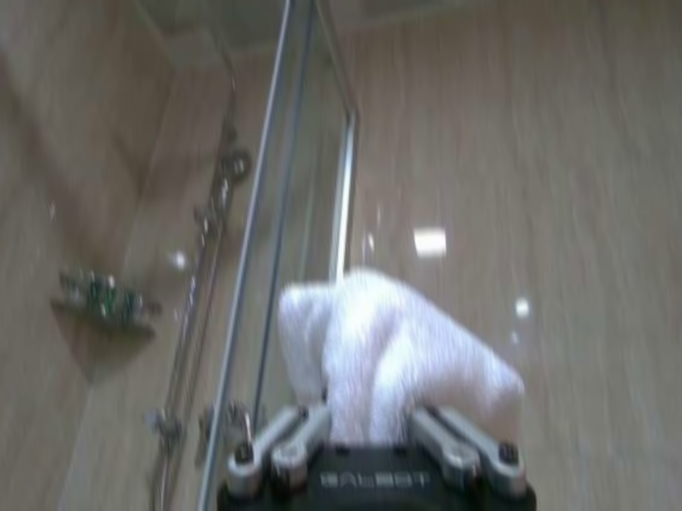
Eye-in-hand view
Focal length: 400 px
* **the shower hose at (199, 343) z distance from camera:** 1.28 m
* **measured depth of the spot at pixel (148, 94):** 1.66 m
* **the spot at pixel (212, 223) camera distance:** 1.40 m
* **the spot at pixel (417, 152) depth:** 1.31 m
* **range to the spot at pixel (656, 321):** 0.96 m
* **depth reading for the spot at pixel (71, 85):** 1.31 m
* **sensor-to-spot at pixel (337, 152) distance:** 1.30 m
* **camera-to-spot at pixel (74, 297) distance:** 1.24 m
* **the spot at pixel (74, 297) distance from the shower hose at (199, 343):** 0.40 m
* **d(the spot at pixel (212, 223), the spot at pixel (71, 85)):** 0.56 m
